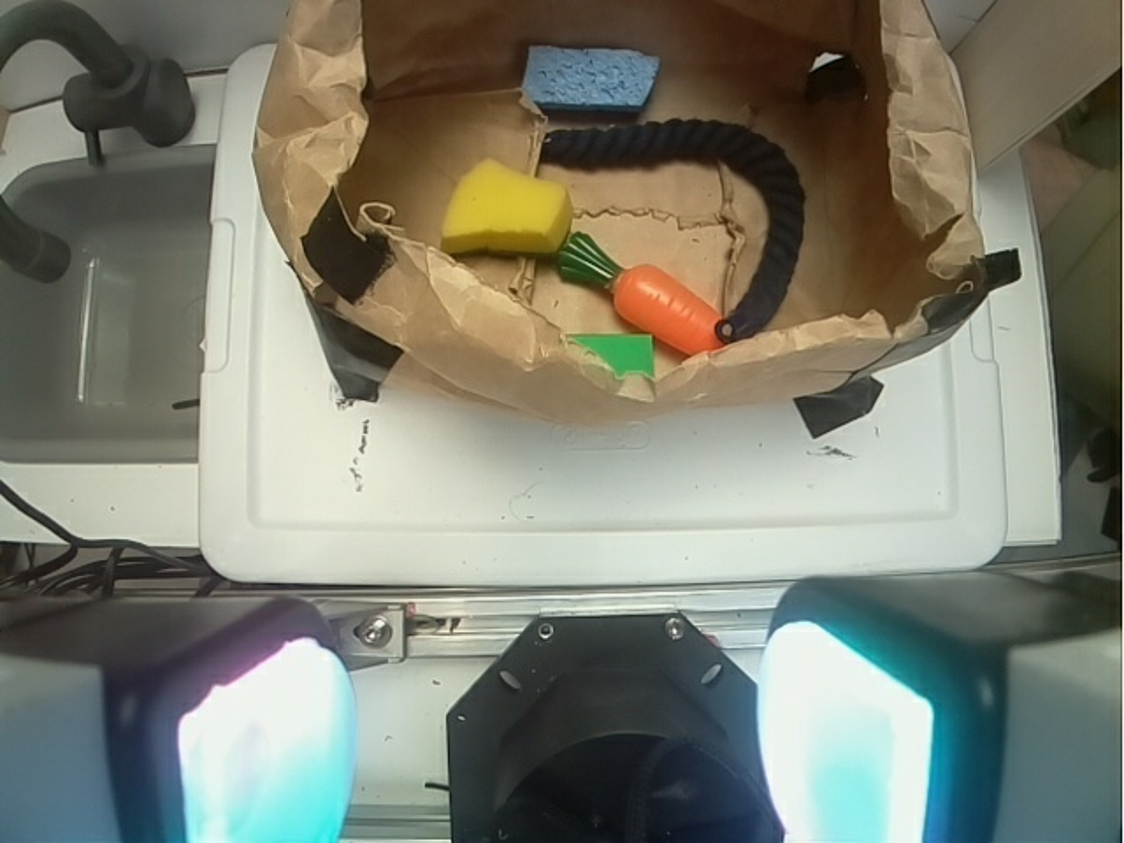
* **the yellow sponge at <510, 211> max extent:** 0.057 meters.
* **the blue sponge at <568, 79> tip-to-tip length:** 0.064 meters.
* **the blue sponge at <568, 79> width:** 0.028 meters.
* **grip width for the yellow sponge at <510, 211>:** 0.039 meters.
